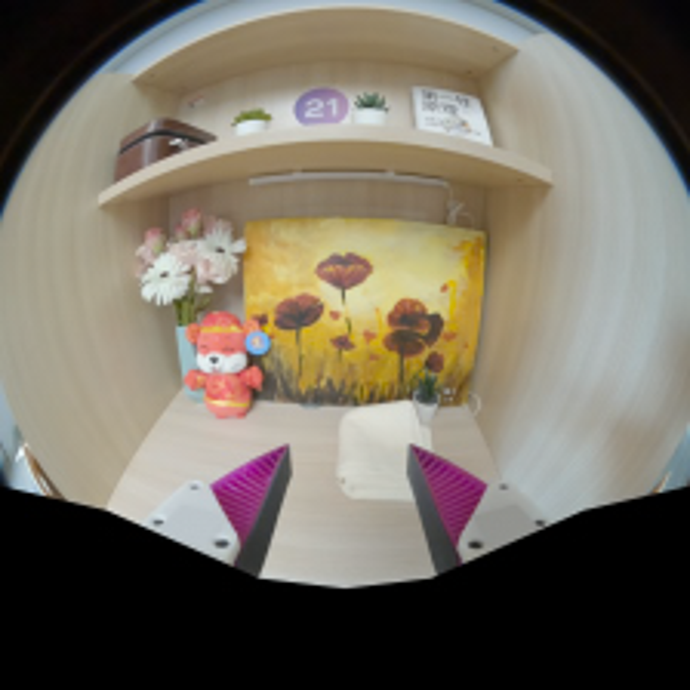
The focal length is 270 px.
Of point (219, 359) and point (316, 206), point (316, 206) is higher.
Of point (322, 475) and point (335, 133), point (322, 475) is lower.
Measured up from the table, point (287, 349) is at 13.2 cm.
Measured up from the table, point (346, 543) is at 0.0 cm.
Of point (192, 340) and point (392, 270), point (392, 270) is higher.
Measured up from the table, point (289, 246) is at 33.5 cm.
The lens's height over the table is 39.5 cm.
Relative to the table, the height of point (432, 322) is 19.6 cm.
